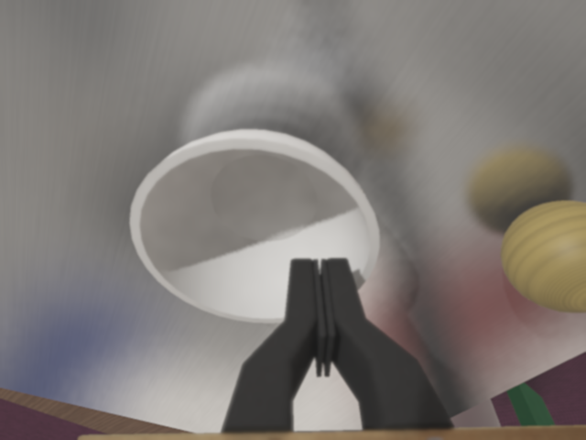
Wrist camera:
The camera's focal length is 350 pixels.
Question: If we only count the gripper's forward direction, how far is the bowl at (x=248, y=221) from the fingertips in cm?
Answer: 3.2

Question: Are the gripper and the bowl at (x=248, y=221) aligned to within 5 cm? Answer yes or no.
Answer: yes

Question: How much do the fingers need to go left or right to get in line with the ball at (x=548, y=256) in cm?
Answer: 7.4 right

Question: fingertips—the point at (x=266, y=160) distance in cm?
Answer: 4.6

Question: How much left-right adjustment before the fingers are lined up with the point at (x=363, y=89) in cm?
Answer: 1.5 right

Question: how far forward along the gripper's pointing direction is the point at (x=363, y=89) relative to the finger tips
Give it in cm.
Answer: 3.4

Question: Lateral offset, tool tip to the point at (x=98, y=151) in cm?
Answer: 8.0 left

